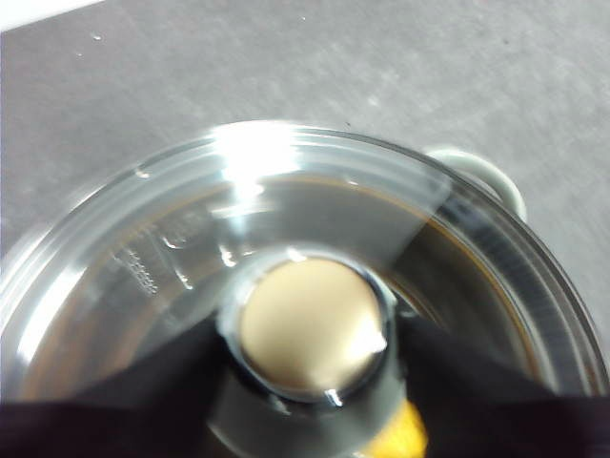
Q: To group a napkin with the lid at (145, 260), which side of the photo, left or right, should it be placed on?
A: left
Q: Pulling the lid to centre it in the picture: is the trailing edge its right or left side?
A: left
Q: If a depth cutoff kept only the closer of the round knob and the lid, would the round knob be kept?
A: yes
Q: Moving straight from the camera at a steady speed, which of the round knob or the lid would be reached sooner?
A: the round knob
